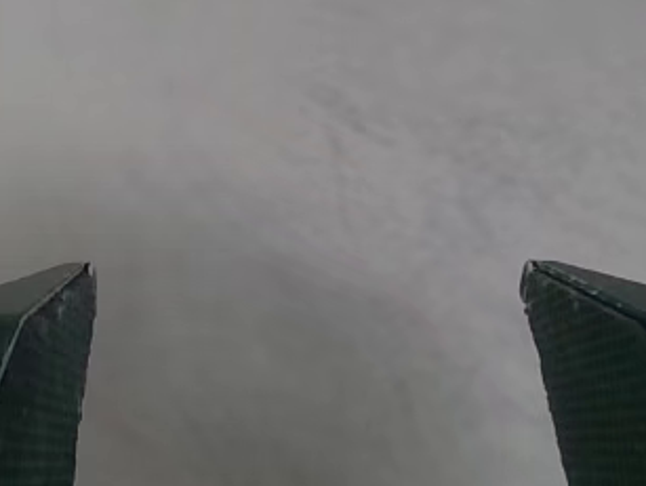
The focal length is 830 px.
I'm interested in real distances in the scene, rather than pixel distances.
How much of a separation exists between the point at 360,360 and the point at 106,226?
60 mm

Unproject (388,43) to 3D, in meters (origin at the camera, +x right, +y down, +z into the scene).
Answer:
(0.016, -0.050, 0.210)

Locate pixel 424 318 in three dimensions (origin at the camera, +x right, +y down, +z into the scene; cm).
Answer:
(1.9, 1.5, 16.4)

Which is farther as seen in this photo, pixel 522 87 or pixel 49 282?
pixel 522 87

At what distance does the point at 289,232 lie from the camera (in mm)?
174

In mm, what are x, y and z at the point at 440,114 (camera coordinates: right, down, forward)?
(27, -30, 197)

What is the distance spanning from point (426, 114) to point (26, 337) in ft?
0.45

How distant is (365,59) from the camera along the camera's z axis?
0.677 feet

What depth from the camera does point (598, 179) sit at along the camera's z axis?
0.19 m

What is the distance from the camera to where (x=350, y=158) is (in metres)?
0.19

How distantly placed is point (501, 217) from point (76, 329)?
0.11m

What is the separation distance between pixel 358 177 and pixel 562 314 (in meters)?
0.09

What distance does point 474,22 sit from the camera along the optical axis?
217mm

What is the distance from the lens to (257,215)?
6.92 inches

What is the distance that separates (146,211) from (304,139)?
4.0cm

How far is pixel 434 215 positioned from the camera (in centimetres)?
17.9

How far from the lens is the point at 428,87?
0.20 metres

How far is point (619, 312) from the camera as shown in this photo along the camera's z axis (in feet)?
0.28

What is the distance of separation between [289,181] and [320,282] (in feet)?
0.09
